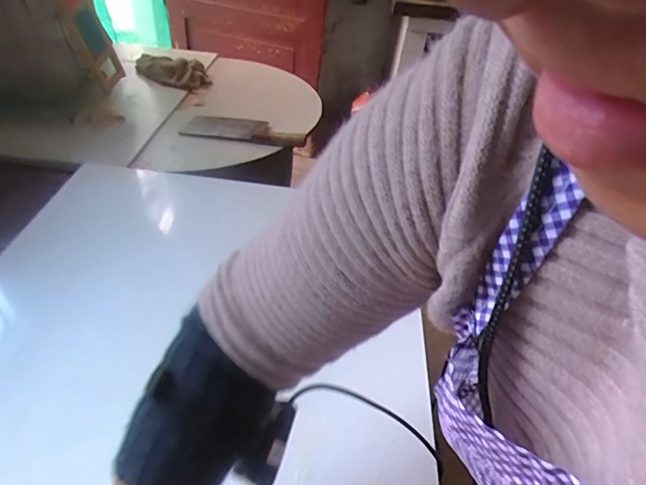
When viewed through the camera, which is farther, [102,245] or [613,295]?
[102,245]

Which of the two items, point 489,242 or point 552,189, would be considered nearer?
point 552,189

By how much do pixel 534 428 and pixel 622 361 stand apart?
66mm

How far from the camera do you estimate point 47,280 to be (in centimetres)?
65.4

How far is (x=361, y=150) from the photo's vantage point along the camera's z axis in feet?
0.725

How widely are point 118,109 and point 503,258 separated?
1.114 metres

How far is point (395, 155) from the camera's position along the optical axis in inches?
8.09

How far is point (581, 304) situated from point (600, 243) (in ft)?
0.089

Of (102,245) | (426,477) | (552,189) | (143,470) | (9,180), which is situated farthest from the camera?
(9,180)

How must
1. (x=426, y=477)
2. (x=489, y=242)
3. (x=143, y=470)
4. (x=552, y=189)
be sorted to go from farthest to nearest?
(x=426, y=477)
(x=143, y=470)
(x=489, y=242)
(x=552, y=189)

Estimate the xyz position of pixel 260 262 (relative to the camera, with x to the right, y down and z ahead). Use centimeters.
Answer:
(-4.1, 1.3, 28.8)

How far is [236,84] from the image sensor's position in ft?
4.147

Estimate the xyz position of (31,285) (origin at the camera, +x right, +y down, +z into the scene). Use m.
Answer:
(-0.422, 0.062, 0.635)

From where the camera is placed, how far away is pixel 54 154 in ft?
2.991

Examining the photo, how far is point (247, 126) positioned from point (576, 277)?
0.954 m

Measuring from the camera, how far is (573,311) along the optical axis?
184mm

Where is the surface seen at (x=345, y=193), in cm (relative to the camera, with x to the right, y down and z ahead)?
(1.2, -2.5, 22.7)

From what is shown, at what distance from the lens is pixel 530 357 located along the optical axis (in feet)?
0.693

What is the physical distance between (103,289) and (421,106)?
675 millimetres

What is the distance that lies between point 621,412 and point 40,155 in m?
1.031

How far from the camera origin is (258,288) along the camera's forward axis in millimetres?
285

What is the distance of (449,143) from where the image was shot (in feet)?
0.622
